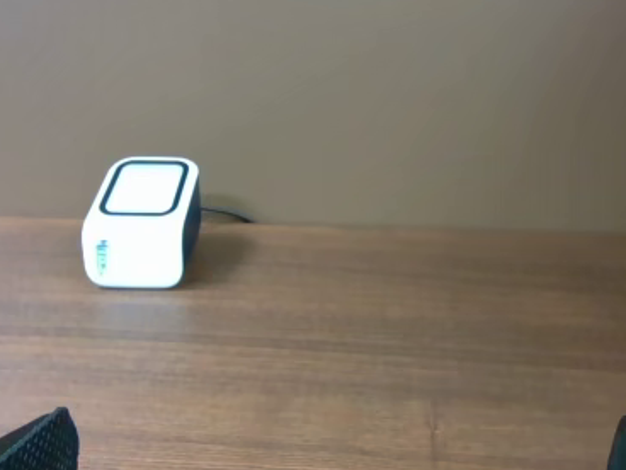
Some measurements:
Question: The spot at x=70, y=336 or the spot at x=91, y=152, which one's closer?
Answer: spot at x=70, y=336

Question: How far off is the spot at x=317, y=121 from the spot at x=623, y=356 (inches)? Just the number.
Answer: 14.7

Question: Please determine how far apart the spot at x=91, y=152 and the spot at x=458, y=9 are. (Unit: inches) Just the number.
Answer: 16.8

Question: From the camera's point of view, how much farther is the spot at x=317, y=121 than the spot at x=136, y=401 (inches)? Just the number.
Answer: 8.9

Question: How far is the spot at x=354, y=157 from me, looking through this camera (inches)? Just the number.
Answer: 24.2

Question: is the spot at x=458, y=9 nearer to camera compared to the spot at x=623, y=356
Answer yes or no.
Answer: No

